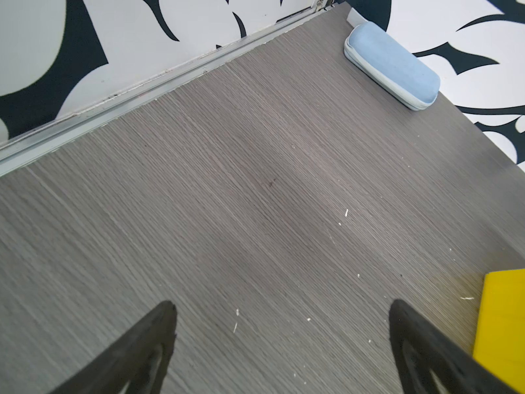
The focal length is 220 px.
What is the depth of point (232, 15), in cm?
34.0
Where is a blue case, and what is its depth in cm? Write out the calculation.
Location: (373, 51)
Endpoints: (351, 32), (434, 100)
Apparent size = sqrt((434 - 351)^2 + (100 - 32)^2) = 107 px
Real size: about 17.3 cm
Distance = focal length * real size / apparent size = 220 * 17.3 / 107 = 35.6 cm
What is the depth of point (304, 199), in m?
0.257
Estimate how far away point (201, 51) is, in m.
0.339
